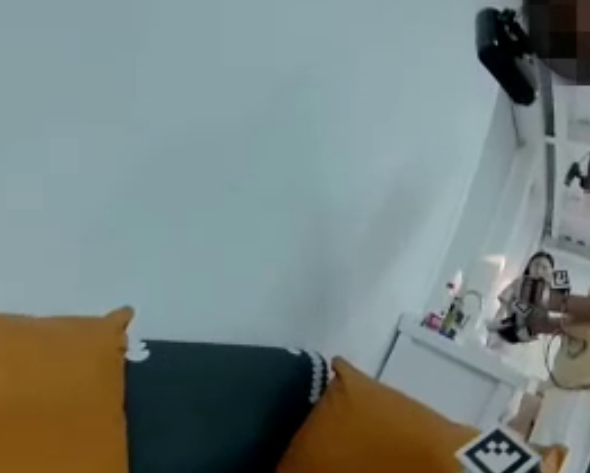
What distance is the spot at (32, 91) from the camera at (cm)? It's 31.8 centimetres away.
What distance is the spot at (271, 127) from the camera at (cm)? It's 58.6 centimetres away.
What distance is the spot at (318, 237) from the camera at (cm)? It's 74.5 centimetres away.
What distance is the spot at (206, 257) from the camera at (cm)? It's 54.3 centimetres away.
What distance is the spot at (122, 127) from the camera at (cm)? It's 40.6 centimetres away.
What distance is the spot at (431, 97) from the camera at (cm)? It's 98.8 centimetres away.
